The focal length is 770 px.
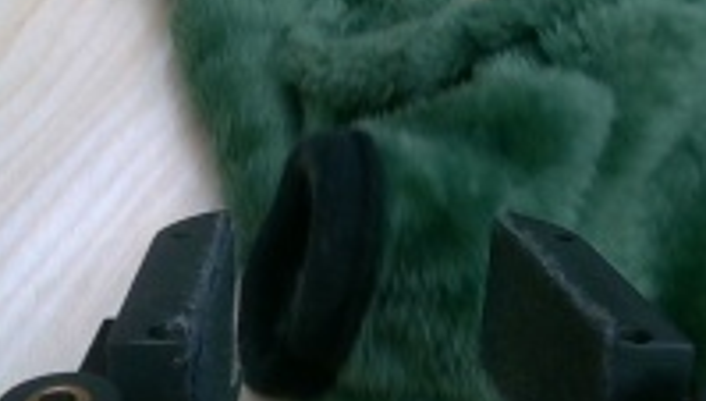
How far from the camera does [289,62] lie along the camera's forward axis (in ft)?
0.586

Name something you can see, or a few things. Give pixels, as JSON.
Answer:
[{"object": "black-edged cuff", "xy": [306, 267]}]

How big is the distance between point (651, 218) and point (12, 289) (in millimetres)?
127

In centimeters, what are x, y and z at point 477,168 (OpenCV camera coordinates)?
(2.2, -0.6, 14.0)

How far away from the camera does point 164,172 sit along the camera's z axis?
0.180 meters

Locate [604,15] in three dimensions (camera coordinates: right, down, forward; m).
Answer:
(0.046, -0.034, 0.146)

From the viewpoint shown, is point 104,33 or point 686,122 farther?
point 104,33

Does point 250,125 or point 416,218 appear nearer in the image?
point 416,218

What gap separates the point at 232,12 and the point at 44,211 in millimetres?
65

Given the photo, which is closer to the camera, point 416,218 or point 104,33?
point 416,218

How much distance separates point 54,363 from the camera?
0.151 meters

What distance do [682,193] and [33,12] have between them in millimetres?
158

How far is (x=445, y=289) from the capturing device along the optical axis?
0.437 ft

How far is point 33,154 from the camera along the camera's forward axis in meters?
0.174

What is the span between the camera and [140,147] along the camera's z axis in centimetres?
18.2

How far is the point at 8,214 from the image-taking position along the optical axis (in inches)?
6.47

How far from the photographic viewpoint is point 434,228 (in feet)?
0.446
